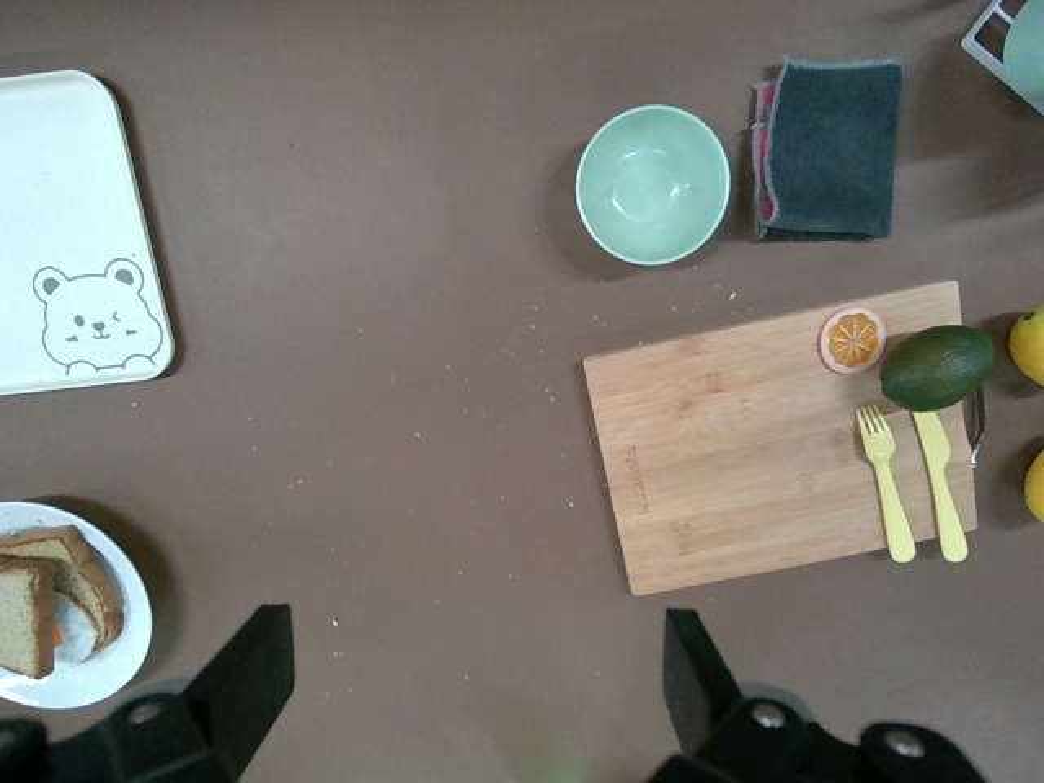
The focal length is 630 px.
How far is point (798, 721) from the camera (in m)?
0.104
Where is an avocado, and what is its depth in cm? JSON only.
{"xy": [940, 362], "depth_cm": 49.4}
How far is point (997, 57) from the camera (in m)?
0.508
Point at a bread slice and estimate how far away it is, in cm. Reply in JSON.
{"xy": [82, 579], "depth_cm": 60.8}
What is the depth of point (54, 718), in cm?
68.1
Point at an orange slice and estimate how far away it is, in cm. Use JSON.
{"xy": [853, 333], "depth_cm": 54.4}
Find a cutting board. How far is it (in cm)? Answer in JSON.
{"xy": [741, 473], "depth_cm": 57.9}
